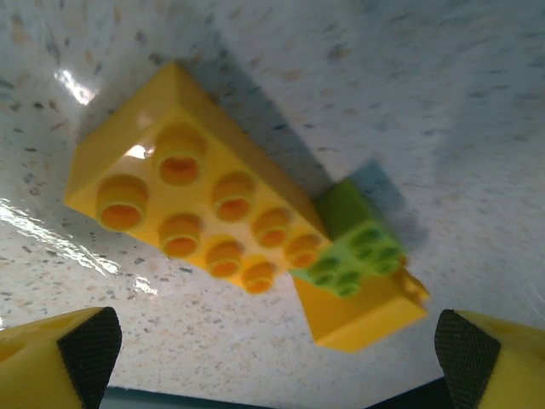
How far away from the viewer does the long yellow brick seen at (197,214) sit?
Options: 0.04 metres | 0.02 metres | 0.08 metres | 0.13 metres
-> 0.08 metres
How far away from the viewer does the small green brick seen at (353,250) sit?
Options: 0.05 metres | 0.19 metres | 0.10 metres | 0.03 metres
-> 0.10 metres
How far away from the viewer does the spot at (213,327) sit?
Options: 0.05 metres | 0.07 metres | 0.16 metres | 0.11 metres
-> 0.16 metres
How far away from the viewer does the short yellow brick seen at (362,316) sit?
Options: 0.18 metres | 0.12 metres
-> 0.12 metres
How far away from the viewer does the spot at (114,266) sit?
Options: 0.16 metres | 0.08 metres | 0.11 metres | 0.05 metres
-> 0.11 metres
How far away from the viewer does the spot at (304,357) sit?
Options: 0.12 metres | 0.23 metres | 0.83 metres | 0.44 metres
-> 0.23 metres
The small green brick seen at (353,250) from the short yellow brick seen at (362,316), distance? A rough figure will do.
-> 0.03 metres
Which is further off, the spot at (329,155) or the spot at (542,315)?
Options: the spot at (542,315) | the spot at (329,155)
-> the spot at (542,315)
